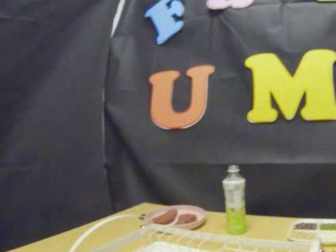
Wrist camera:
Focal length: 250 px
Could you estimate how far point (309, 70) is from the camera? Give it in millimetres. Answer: I'd estimate 762 millimetres.
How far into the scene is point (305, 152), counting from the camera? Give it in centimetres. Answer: Roughly 74.2 centimetres.
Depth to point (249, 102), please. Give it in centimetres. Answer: Maybe 87.9 centimetres.
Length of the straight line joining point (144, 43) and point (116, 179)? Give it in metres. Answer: Just about 0.763 metres.
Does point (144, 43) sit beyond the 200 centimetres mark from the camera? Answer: No
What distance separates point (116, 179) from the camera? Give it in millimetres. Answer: Close to 1193 millimetres.
